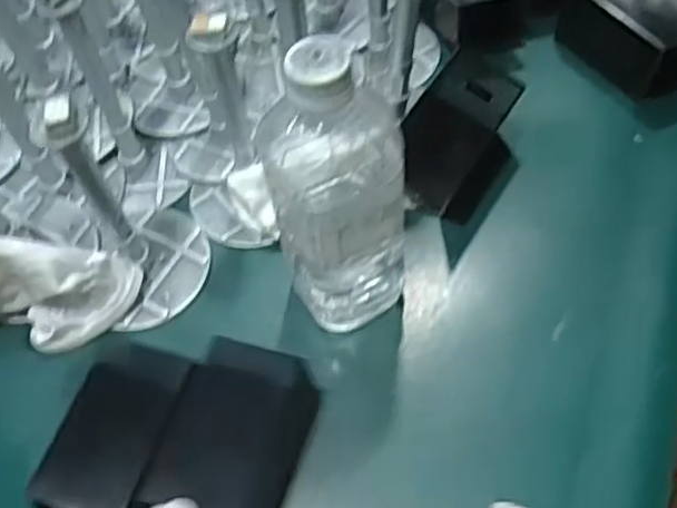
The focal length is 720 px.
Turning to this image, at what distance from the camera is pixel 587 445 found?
41.2 centimetres

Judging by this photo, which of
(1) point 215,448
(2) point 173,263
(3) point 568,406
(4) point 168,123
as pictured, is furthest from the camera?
(4) point 168,123

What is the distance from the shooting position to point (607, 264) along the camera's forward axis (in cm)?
47.1

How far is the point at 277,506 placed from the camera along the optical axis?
401 mm

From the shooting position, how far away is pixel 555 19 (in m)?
0.59

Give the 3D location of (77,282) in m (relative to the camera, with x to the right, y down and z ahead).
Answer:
(-0.165, 0.018, 0.458)

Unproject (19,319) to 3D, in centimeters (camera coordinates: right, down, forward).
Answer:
(-21.3, 4.4, 48.6)

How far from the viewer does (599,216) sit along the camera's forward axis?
0.49 metres

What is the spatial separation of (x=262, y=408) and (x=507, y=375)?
0.520 ft

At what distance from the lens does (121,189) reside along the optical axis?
21.18 inches

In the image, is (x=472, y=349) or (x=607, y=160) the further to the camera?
(x=607, y=160)

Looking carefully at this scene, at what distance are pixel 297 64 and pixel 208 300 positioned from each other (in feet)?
0.70

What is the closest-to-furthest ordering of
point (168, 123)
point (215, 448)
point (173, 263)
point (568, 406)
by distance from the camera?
point (215, 448)
point (568, 406)
point (173, 263)
point (168, 123)

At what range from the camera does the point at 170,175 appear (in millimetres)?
545

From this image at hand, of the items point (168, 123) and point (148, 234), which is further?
point (168, 123)

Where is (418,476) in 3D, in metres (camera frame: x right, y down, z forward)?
(0.046, 0.128, 0.418)

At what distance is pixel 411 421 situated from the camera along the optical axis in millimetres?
433

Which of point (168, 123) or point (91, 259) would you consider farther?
point (168, 123)

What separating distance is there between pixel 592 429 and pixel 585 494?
0.04 m

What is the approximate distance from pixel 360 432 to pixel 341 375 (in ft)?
0.12

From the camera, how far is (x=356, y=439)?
0.43 meters

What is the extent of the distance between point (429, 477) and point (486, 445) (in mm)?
39

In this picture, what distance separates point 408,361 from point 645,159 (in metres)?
0.23
